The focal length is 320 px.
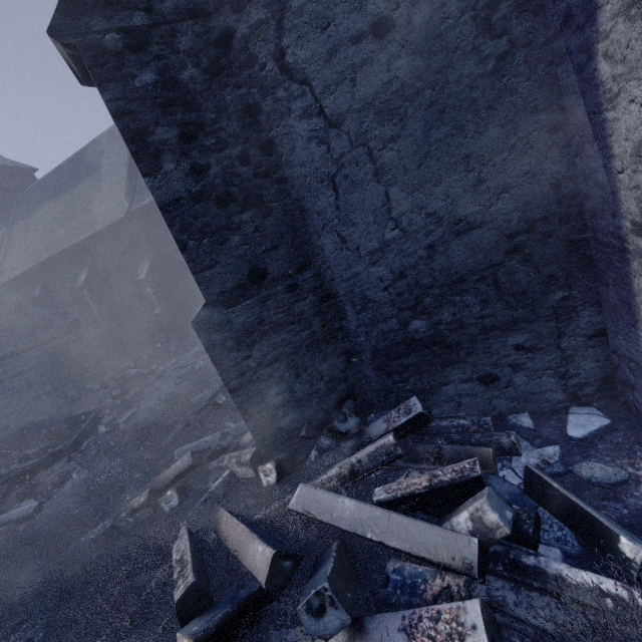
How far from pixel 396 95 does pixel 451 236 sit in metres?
1.31

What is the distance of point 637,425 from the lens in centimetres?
289

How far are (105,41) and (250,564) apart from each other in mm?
4320

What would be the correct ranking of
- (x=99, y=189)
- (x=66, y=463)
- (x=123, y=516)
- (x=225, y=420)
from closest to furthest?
(x=123, y=516), (x=225, y=420), (x=66, y=463), (x=99, y=189)

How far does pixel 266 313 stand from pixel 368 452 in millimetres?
1698

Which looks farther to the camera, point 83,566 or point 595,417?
point 83,566

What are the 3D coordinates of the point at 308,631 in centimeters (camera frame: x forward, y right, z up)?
(169, -7, -163)

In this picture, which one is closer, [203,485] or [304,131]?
[304,131]

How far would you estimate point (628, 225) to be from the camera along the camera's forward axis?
219 centimetres

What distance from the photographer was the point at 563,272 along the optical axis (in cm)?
289

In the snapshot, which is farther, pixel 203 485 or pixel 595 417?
pixel 203 485

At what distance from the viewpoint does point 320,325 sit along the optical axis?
357 cm

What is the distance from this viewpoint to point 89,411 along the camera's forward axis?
9227mm

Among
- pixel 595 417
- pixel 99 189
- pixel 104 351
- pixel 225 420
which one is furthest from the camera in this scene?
pixel 104 351

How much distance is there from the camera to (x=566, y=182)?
2.66 m

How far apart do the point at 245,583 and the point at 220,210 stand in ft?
10.3

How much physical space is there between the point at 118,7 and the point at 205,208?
5.53 feet

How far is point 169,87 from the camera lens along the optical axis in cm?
286

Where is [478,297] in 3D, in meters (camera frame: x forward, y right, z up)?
(3.15, 1.55, 0.23)

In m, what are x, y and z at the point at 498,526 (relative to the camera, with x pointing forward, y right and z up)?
(2.09, 1.15, -1.34)

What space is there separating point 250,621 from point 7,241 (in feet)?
98.2

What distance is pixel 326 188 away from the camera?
3.19 meters

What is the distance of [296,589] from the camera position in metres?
2.16
